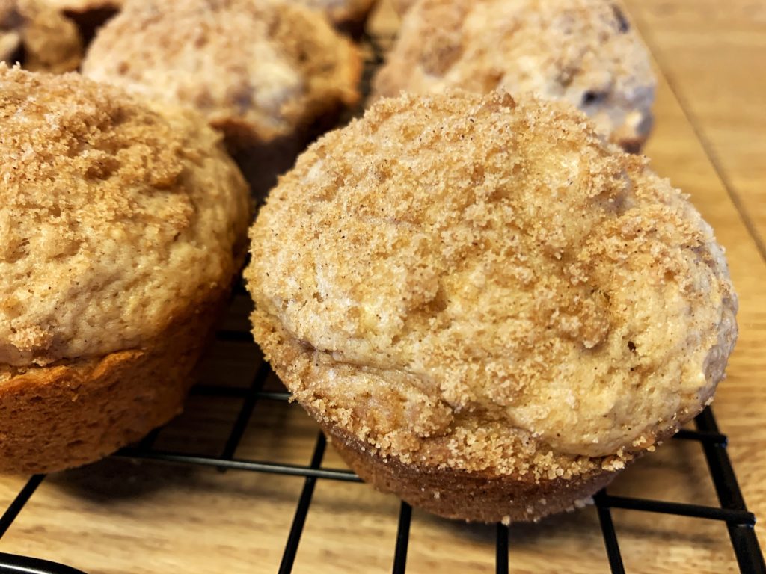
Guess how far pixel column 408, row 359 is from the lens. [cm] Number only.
14.9
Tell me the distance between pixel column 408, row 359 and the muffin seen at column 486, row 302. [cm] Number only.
1.5
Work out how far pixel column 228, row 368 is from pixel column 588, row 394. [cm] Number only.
9.2
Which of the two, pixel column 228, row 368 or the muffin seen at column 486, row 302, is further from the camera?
pixel column 228, row 368
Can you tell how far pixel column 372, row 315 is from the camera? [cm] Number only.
14.8
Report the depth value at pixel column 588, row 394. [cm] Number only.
14.6
